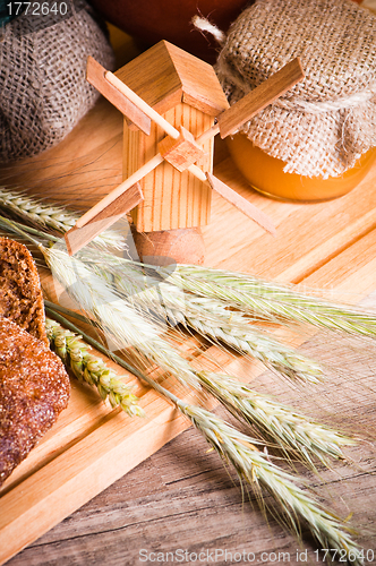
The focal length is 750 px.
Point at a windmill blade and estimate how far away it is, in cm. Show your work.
Location: (259, 97)
Edges: (196, 140), (300, 66)
Size in pixels = √((300 - 196)² + (140 - 66)²) = 128 px
Physical size ≈ 5.7 cm
Depth = focal length · physical size / size in pixels = 750 · 5.7 / 128 = 33.4 cm
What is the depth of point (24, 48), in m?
0.440
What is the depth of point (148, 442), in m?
0.353
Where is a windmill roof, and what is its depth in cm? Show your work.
Location: (173, 79)
Edges: (121, 67), (224, 96)
Size in pixels = √((224 - 121)² + (96 - 67)²) = 107 px
Physical size ≈ 5.0 cm
Depth = focal length · physical size / size in pixels = 750 · 5.0 / 107 = 35.0 cm
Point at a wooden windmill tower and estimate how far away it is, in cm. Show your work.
Location: (172, 145)
Edges: (136, 245), (202, 61)
Size in pixels = √((202 - 136)² + (245 - 61)²) = 195 px
Physical size ≈ 9.1 cm
Depth = focal length · physical size / size in pixels = 750 · 9.1 / 195 = 35.0 cm
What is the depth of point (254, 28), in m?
0.399
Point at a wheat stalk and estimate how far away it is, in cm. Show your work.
Location: (205, 319)
Edges: (85, 256), (321, 378)
Size in pixels = √((321 - 85)² + (378 - 256)²) = 266 px
Physical size ≈ 13.3 cm
Depth = focal length · physical size / size in pixels = 750 · 13.3 / 266 = 37.5 cm
